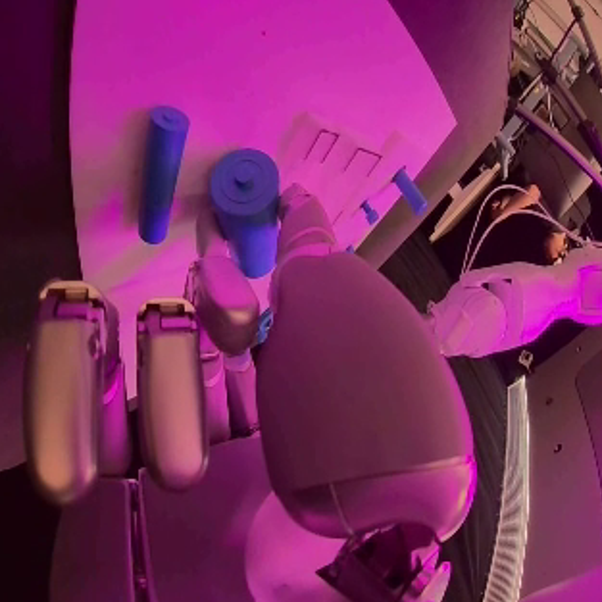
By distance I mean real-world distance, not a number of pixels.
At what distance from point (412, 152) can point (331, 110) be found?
6.52 inches

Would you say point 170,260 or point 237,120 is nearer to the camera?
point 237,120

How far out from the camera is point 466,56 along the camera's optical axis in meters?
0.173

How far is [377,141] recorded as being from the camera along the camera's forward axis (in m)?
0.187

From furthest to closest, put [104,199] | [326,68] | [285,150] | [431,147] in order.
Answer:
[431,147] > [285,150] > [326,68] > [104,199]

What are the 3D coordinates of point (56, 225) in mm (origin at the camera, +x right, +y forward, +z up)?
(-99, 74, 24)

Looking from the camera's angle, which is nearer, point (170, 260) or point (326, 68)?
point (326, 68)

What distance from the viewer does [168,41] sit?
57 millimetres

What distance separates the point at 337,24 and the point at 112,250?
5.33 inches

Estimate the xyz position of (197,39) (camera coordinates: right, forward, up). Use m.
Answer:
(-0.032, 0.062, 0.068)

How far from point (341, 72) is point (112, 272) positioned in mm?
146

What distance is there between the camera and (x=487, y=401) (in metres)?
1.953

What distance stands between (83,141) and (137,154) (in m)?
0.022

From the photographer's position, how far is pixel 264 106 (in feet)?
0.334

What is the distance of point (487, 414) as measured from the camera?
74.01 inches

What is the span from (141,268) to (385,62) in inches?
6.76

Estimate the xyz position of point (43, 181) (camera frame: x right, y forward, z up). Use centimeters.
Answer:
(-9.1, 5.9, 3.4)

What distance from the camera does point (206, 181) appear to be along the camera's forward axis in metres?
0.114

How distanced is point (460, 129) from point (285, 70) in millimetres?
357

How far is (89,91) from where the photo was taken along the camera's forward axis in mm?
51

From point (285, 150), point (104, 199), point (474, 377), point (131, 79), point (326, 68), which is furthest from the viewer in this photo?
point (474, 377)

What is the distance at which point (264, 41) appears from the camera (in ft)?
0.254
